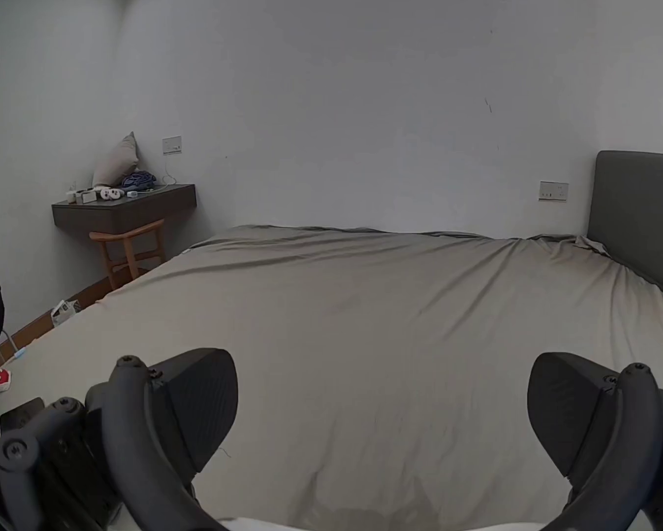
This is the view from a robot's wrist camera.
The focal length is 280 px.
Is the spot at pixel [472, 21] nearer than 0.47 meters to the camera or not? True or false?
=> false
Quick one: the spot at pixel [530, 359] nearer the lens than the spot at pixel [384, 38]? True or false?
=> true
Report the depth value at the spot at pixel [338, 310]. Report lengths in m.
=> around 0.75 meters
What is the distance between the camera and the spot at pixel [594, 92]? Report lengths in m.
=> around 0.77 meters
